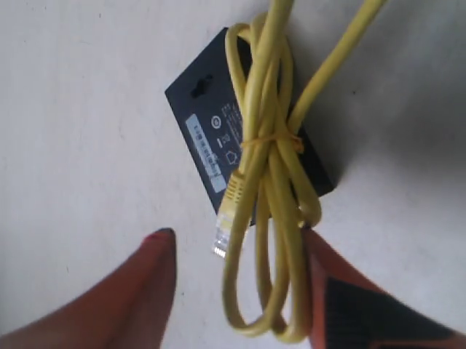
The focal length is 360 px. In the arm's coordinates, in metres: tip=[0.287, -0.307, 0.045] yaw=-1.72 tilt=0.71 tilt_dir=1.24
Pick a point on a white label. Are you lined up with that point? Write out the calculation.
White label: at (207, 156)
Going straight down, the gripper lands at: (316, 205)
Offset right in the picture ≈ -0.046 m
Offset up in the picture ≈ 0.019 m
Picture right, in the arm's axes = (cos(yaw), sin(yaw)) = (cos(-1.72), sin(-1.72)) = (-0.149, -0.989)
Picture up, in the arm's axes = (-sin(yaw), cos(yaw)) = (0.989, -0.149)
Move = offset right · picture right + offset up · picture up = -0.046 · (-0.149, -0.989) + 0.019 · (0.989, -0.149) = (0.026, 0.043) m
Target = tip + move = (0.287, -0.307) + (0.026, 0.043) = (0.313, -0.264) m
Length of the move = √(0.026² + 0.043²) = 0.050 m
Lined up (within 0.02 m)? 0.050 ≥ 0.02, so no
